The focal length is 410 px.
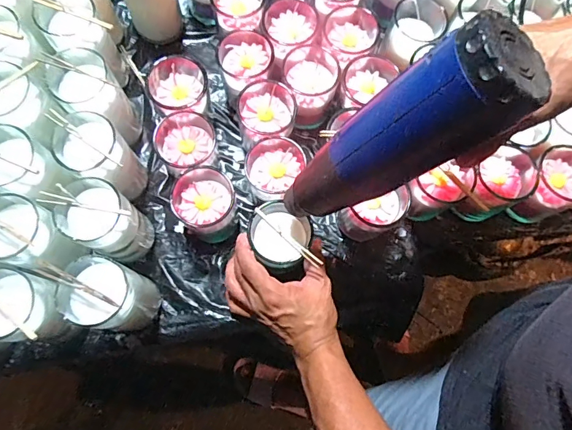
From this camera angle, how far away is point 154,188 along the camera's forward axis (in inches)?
21.67

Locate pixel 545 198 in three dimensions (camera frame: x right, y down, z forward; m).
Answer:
(0.312, -0.020, 0.497)

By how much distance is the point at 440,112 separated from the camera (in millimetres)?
264

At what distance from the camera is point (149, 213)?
54.4 cm

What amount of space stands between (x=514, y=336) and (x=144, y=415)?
3.326 ft

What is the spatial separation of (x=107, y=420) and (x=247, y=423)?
37.2cm

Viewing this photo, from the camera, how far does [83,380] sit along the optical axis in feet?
3.67

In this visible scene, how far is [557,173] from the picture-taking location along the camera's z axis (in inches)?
19.74

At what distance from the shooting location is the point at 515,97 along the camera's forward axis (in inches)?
9.34

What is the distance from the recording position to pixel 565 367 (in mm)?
268

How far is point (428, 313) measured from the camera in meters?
1.22

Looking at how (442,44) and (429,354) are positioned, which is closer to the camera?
(442,44)

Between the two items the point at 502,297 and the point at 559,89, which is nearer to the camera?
the point at 559,89

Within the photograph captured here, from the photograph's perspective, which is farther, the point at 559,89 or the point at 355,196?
the point at 355,196

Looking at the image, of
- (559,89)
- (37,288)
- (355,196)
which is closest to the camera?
(559,89)

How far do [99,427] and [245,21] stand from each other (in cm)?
107.5

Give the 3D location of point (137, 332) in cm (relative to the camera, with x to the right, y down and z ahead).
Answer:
(-17.8, 14.1, 49.8)

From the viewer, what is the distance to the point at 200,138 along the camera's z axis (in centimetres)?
49.9

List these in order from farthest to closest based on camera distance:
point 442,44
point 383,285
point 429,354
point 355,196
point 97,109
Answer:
point 429,354, point 383,285, point 97,109, point 355,196, point 442,44

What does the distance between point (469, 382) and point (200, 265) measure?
13.31 inches

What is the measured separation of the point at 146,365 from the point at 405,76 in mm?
1133

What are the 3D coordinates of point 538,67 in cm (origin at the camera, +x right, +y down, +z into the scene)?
(15.7, -9.2, 25.8)

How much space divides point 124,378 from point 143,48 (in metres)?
0.91
